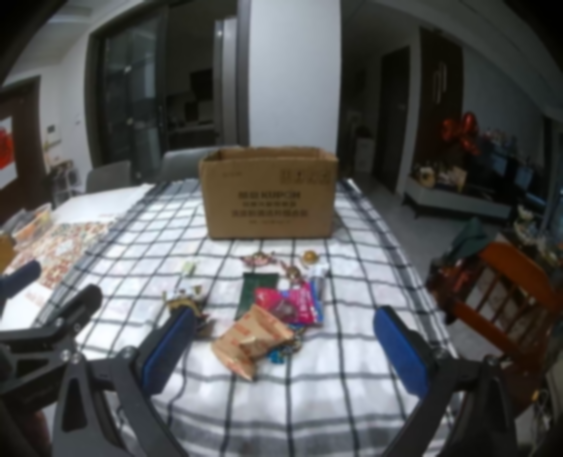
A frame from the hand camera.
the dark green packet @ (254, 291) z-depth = 27.8 cm
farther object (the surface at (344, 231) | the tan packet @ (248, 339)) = the surface at (344, 231)
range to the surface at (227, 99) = 132.2 cm
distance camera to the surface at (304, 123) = 129.3 cm
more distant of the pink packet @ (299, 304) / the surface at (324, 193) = the surface at (324, 193)
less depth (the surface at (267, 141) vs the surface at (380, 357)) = the surface at (380, 357)
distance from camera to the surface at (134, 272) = 32.6 cm
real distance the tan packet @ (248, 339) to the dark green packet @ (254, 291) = 8.6 cm
